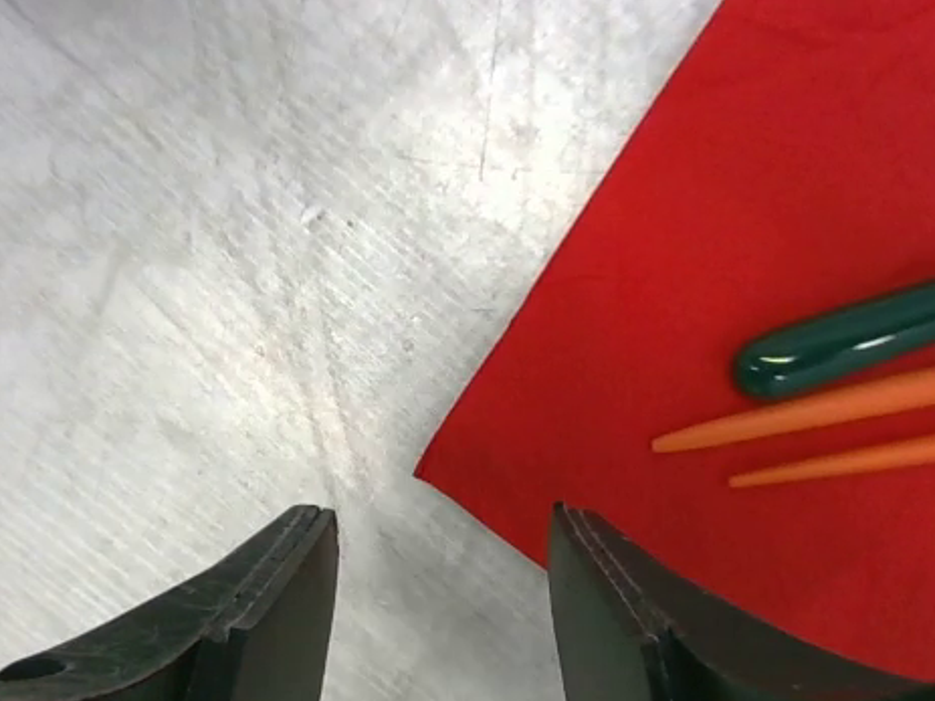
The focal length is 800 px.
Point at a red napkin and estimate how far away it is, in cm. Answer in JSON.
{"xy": [871, 128], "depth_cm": 17.1}
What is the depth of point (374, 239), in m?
0.19
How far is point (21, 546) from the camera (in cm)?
20.8
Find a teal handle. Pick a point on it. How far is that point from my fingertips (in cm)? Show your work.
Where the fingertips would meet: pixel (426, 513), depth ≈ 14.9 cm
Teal handle: pixel (839, 344), depth ≈ 16.8 cm
Ahead = object depth - fingertip depth = 16.8 - 14.9 = 1.9 cm
Right of the fingertips ≈ 8.7 cm
Down from the fingertips ≈ -3.3 cm
Straight-line distance = sqrt(ahead^2 + right^2 + down^2) = sqrt(1.9^2 + 8.7^2 + (-3.3)^2) = 9.5 cm
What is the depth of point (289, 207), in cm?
18.9
